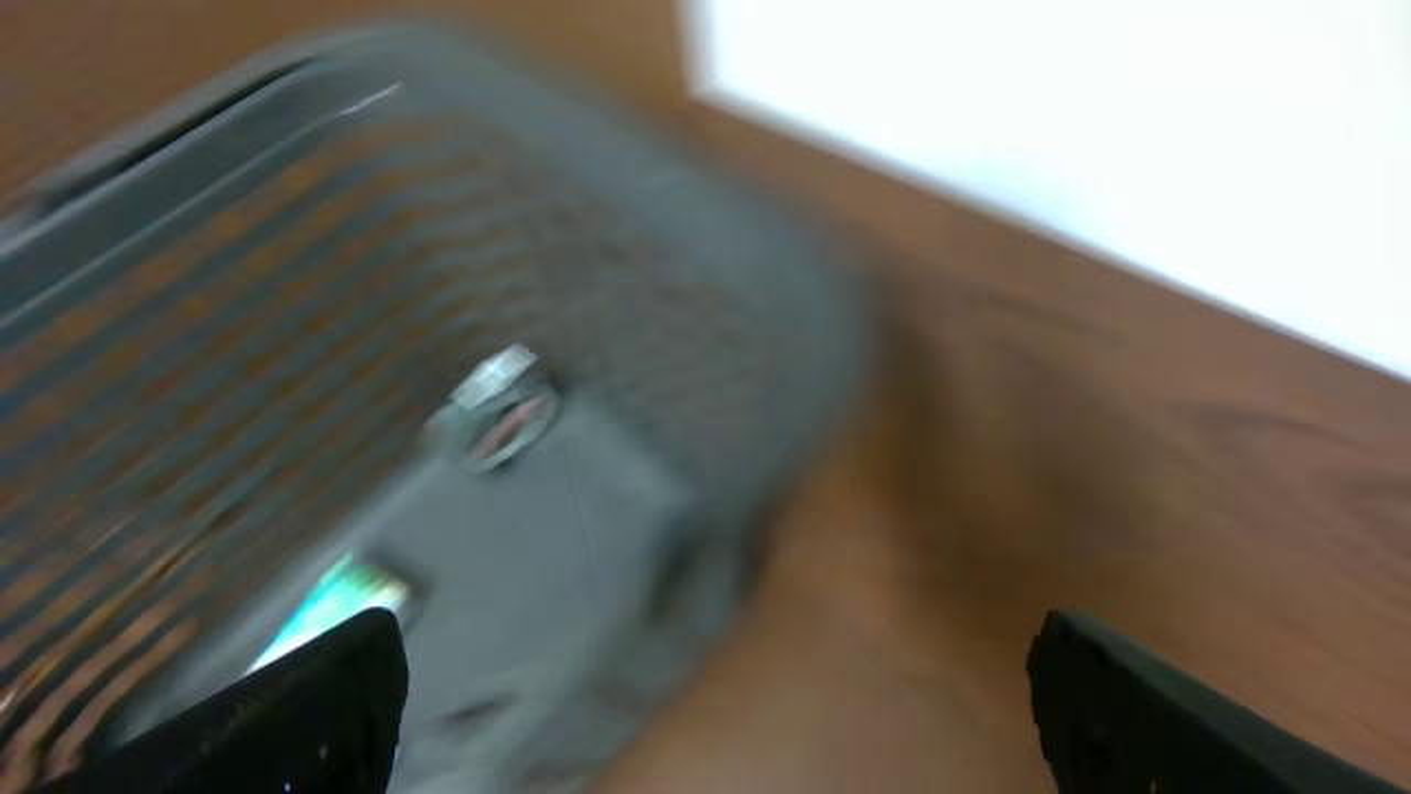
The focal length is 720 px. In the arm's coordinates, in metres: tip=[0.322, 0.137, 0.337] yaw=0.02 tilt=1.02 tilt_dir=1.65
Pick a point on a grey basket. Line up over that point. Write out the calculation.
Grey basket: pixel (439, 331)
Where the gripper would land: below the image
Error right in the image ~ -0.184 m
Error up in the image ~ 0.241 m
Image right, in the arm's axes = (cos(yaw), sin(yaw)) = (cos(0.02), sin(0.02)) = (1.000, 0.020)
Image up, in the arm's axes = (-sin(yaw), cos(yaw)) = (-0.020, 1.000)
Move = error right * image right + error up * image up = -0.184 * (1.000, 0.020) + 0.241 * (-0.020, 1.000) = (-0.189, 0.237) m
Target = tip + move = (0.322, 0.137) + (-0.189, 0.237) = (0.133, 0.374) m
Distance to move = sqrt((-0.189)**2 + 0.237**2) = 0.303 m
Lined up before the move (within 0.02 m)? 0.303 >= 0.02, so no
